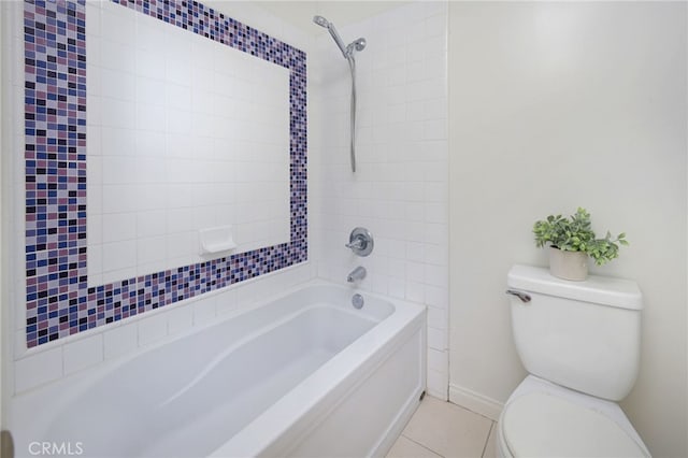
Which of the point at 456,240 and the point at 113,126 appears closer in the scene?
the point at 113,126

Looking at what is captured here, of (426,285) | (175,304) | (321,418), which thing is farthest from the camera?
(426,285)

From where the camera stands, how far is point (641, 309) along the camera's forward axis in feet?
4.10

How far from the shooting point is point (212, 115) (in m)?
1.71

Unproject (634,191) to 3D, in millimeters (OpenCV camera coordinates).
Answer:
(1164, -149, 1391)

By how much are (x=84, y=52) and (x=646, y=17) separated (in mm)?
2147

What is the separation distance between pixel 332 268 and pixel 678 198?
176 centimetres

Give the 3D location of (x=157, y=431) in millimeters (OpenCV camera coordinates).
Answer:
(-766, 832, 1426)

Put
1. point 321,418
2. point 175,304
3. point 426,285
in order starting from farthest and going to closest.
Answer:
point 426,285 → point 175,304 → point 321,418

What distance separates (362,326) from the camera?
206 cm

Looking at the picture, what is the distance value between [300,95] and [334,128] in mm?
300

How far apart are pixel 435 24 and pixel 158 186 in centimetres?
159

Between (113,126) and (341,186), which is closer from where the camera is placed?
(113,126)

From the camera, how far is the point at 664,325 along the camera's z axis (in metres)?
1.37

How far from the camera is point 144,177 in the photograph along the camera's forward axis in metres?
1.49

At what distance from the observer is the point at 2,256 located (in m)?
1.09

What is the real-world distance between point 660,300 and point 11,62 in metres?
2.50

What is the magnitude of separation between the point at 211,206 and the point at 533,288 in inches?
60.1

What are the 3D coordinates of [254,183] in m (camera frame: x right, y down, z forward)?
(-0.51, -0.26, 1.96)

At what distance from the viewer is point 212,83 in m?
1.71

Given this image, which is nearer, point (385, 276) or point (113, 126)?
point (113, 126)

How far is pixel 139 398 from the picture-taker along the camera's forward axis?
1406 mm

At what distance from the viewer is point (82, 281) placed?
4.38 ft
